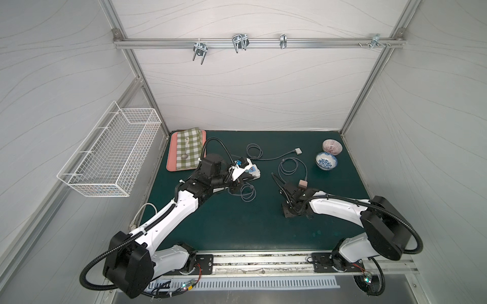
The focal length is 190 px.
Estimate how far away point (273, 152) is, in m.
1.11
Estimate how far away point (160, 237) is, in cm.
44.5
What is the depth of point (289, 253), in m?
0.79
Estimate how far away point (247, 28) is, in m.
0.79
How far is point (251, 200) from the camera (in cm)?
89.4
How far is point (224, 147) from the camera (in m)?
0.65
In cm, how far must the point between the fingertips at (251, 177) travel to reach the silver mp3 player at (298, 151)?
47.4
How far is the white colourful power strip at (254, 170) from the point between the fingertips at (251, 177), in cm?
26.0
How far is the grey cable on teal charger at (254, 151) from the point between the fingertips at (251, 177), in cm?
37.6
